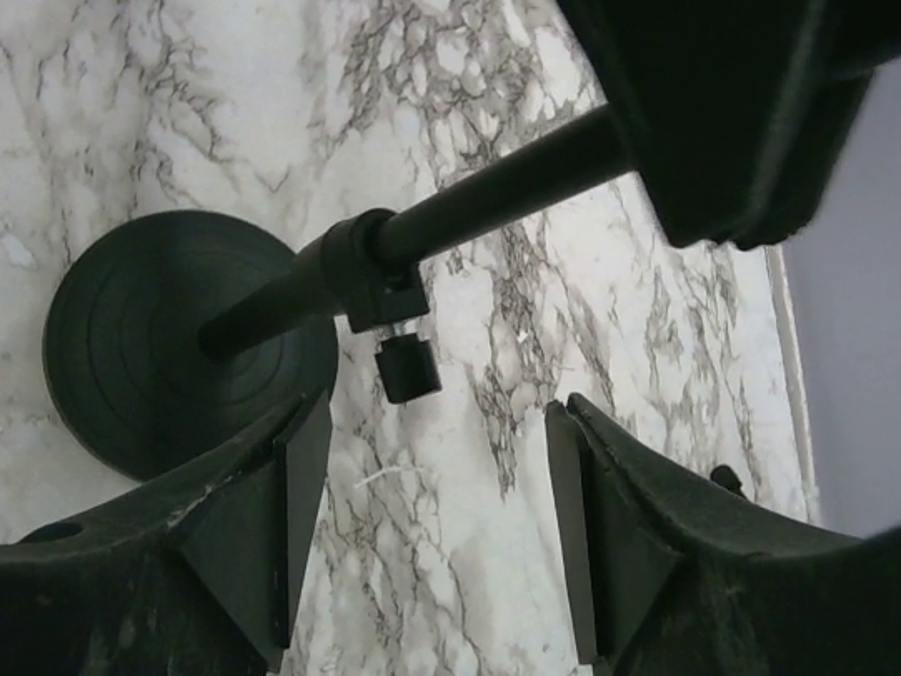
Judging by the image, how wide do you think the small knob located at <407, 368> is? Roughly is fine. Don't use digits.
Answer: Thirteen millimetres
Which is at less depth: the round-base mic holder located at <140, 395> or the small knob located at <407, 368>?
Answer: The small knob
